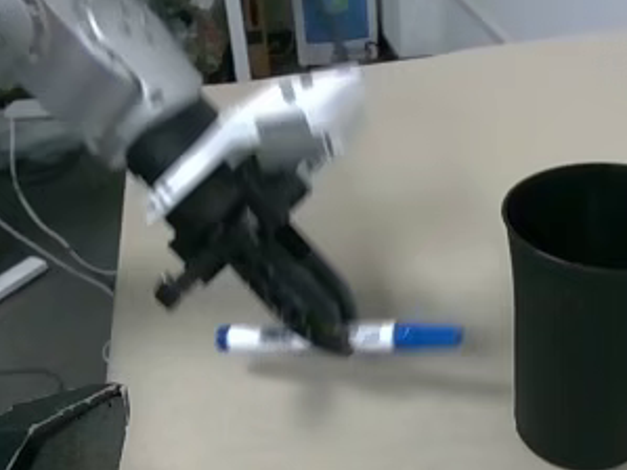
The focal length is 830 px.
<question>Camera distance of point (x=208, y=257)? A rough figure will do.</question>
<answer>Roughly 39 cm.</answer>
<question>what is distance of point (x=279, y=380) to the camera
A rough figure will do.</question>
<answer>Roughly 41 cm.</answer>
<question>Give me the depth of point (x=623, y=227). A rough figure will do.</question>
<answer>Roughly 36 cm.</answer>
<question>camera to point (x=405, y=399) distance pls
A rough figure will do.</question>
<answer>Roughly 39 cm.</answer>
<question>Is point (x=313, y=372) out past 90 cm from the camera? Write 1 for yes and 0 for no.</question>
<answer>0</answer>
